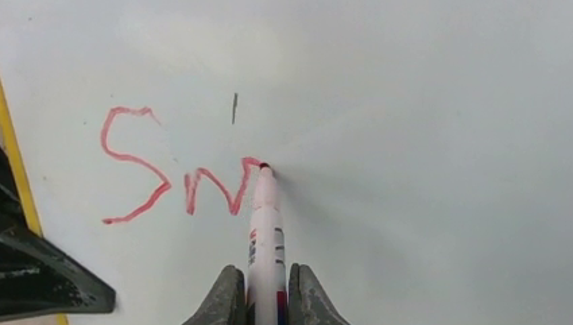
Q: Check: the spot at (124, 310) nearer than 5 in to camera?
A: No
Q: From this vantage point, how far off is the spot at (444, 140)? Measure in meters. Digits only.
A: 0.177
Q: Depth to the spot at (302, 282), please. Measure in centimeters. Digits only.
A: 12.9
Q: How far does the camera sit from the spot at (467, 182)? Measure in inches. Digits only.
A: 7.1
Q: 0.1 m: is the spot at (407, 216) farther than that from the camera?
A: Yes
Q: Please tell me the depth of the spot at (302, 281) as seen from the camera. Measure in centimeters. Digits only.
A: 12.9
